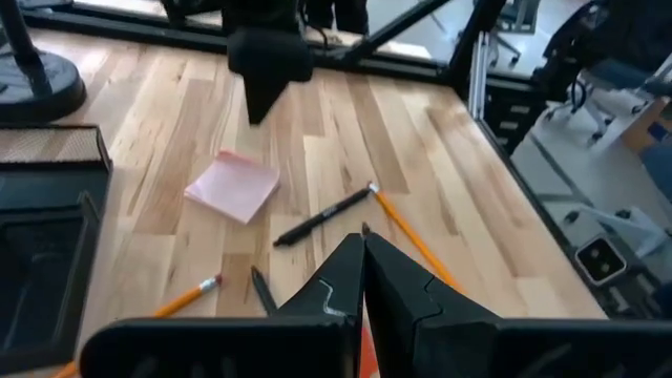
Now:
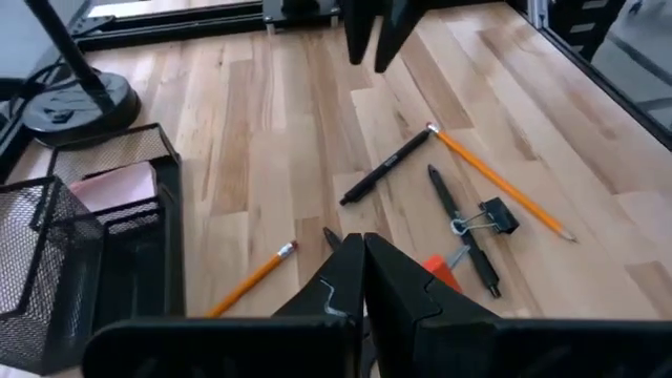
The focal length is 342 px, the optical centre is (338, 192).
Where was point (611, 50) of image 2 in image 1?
[529, 146]
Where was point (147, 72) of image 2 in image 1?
[96, 66]
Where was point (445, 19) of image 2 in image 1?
[401, 90]
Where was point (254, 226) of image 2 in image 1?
[179, 253]
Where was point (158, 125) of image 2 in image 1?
[95, 127]
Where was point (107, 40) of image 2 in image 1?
[58, 21]
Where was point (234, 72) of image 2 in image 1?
[192, 90]
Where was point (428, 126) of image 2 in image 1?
[369, 185]
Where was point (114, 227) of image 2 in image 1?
[15, 229]
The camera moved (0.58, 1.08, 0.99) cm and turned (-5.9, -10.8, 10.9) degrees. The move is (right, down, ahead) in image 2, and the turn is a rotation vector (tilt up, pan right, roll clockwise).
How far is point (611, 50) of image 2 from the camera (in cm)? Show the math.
Match in image 1: (529, 146)
Lens distortion: small
With the camera's turn undone = (529, 146) rotated by (5.9, 10.8, -10.9) degrees = (613, 52)
Parallax in x = 613 - 611 = 2 px, too small to triangulate
Depth by eye ~ 202.2 cm
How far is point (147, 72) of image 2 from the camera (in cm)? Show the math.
Match in image 1: (96, 66)
Lens distortion: small
With the camera's turn undone = (96, 66) rotated by (5.9, 10.8, -10.9) degrees = (155, 81)
Parallax in y = 81 - 72 = 9 px, too small to triangulate
Depth by eye ~ 50.4 cm
